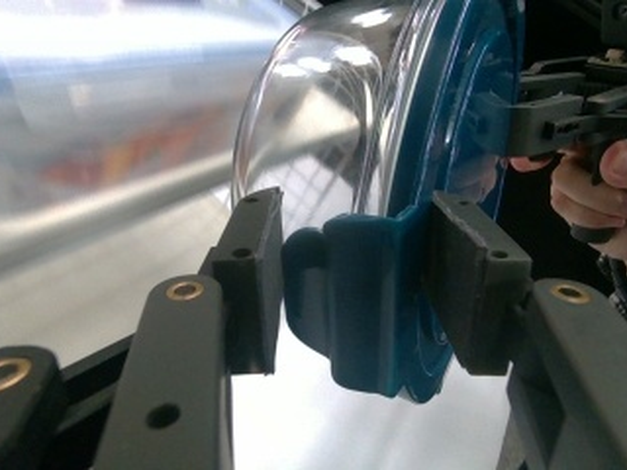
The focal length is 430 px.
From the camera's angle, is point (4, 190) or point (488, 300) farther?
point (4, 190)

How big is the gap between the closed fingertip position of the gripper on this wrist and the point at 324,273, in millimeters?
17

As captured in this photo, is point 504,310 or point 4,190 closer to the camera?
point 504,310

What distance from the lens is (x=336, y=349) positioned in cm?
12.3

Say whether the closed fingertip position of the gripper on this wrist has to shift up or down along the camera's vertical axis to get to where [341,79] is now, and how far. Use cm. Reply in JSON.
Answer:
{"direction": "up", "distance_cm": 4.5}

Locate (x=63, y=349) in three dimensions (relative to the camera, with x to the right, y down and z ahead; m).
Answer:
(-0.184, 0.084, 0.316)

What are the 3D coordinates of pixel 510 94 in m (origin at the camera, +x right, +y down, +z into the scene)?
(0.086, -0.061, 0.182)

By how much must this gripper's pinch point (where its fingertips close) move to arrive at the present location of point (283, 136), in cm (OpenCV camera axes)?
(-1.8, -3.1, 4.4)

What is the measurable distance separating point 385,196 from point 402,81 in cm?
3.1

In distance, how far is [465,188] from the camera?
17.2cm

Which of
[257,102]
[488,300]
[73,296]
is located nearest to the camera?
[488,300]

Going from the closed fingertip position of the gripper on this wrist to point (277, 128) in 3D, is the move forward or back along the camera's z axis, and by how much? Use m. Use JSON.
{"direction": "forward", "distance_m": 0.048}

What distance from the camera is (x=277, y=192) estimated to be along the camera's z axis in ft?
0.393

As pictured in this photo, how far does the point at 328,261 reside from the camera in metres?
0.110

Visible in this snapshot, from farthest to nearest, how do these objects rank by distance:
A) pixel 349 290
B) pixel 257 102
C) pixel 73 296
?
pixel 73 296, pixel 257 102, pixel 349 290

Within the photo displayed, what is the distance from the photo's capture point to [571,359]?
0.196ft

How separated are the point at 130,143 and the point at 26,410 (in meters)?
0.501

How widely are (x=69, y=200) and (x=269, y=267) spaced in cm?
39.6

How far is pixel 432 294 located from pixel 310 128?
67 mm

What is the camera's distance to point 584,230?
259 millimetres

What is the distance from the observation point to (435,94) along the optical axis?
0.109 m

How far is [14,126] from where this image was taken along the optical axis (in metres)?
0.451

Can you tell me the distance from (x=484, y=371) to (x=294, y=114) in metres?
0.102

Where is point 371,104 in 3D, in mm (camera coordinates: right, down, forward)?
(16, -37, 120)

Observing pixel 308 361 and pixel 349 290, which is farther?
pixel 308 361

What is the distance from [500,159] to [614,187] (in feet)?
0.305

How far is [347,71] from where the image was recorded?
13.4cm
